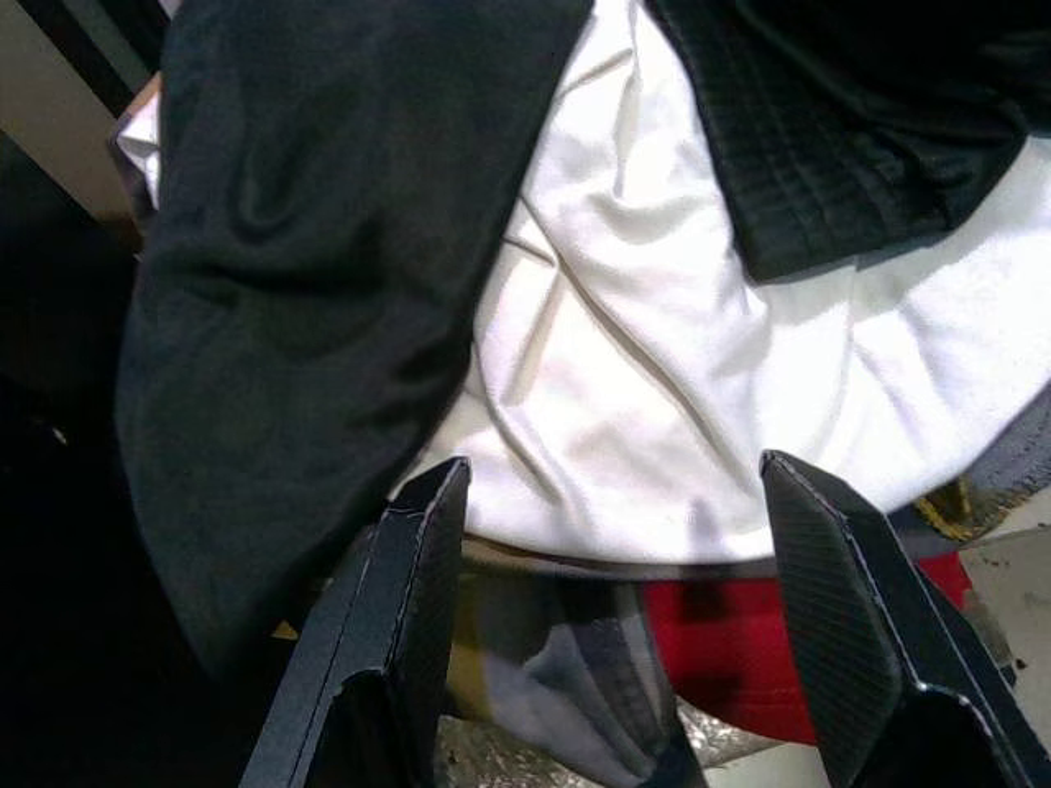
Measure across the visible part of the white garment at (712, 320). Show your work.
Real size ≈ 12.4 cm
Edge pixels: (503, 249), (1007, 422)
Size in the image = √((1007 - 503)² + (422 - 249)²) = 533 px
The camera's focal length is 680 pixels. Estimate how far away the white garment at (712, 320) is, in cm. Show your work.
Distance = focal length × real size / size in the image = 680 × 12.4 / 533 = 15.8 cm
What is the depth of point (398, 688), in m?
0.070
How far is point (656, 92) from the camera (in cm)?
16.8
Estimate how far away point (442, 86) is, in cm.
16.3
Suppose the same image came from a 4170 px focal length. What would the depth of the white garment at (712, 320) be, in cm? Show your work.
Distance = focal length × real size / size in the image = 4170 × 12.4 / 533 = 97.0 cm
